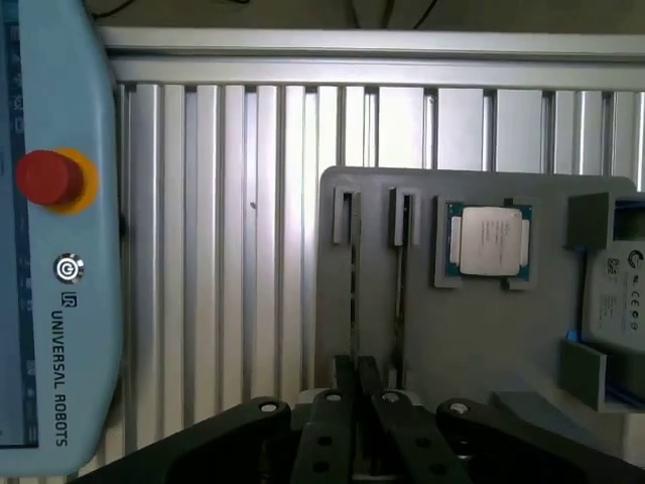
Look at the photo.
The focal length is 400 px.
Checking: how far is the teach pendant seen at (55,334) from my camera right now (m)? ~0.226 m
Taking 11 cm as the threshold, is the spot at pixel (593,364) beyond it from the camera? Yes
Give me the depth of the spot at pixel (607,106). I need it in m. ~0.268 m
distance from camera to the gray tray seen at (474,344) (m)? ~0.258 m
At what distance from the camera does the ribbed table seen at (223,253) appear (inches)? ~10.6 in
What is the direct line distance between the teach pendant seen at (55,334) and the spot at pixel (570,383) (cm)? ~31.2 cm
